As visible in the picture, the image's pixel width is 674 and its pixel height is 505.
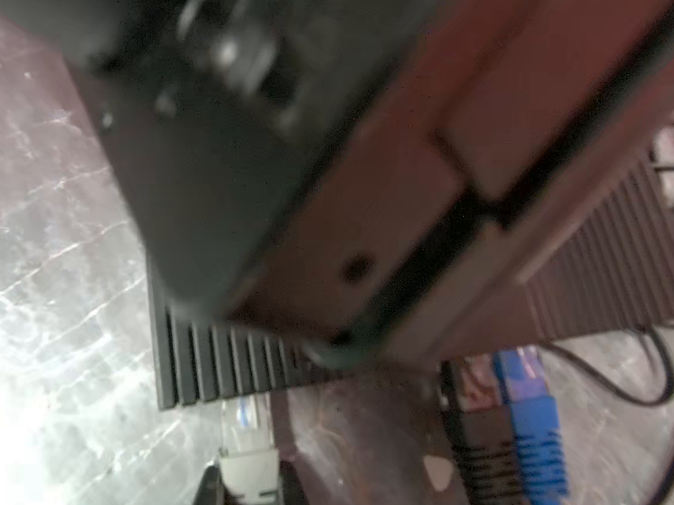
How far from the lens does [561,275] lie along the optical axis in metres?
0.11

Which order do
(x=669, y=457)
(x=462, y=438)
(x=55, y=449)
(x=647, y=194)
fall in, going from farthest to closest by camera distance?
1. (x=669, y=457)
2. (x=647, y=194)
3. (x=462, y=438)
4. (x=55, y=449)

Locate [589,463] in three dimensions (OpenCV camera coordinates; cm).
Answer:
(7.3, 6.0, 13.9)

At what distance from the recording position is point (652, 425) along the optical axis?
0.15 meters

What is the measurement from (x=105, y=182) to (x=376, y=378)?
0.321 ft

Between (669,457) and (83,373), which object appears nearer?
(83,373)

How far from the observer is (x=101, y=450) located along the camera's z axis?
8.5 centimetres

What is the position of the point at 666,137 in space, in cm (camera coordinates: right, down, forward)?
(13.7, -4.6, 21.1)

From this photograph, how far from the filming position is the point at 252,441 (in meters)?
0.09

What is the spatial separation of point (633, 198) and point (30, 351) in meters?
0.16

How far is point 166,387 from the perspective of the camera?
0.08 meters

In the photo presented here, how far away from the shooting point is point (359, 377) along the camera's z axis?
119 mm

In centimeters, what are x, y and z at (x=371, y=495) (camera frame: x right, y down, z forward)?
(0.8, 6.1, 10.9)

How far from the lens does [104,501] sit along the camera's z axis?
0.08 metres

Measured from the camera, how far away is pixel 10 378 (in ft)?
0.27

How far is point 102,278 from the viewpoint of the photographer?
9.8 cm

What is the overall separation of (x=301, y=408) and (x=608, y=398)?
0.10m

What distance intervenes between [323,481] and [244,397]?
3.4 centimetres

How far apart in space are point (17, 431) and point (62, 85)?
0.10m

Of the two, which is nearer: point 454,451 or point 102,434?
point 102,434

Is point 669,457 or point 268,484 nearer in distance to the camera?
point 268,484

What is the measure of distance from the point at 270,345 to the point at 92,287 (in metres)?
0.05

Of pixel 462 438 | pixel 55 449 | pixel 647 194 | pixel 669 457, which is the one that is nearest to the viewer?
pixel 55 449
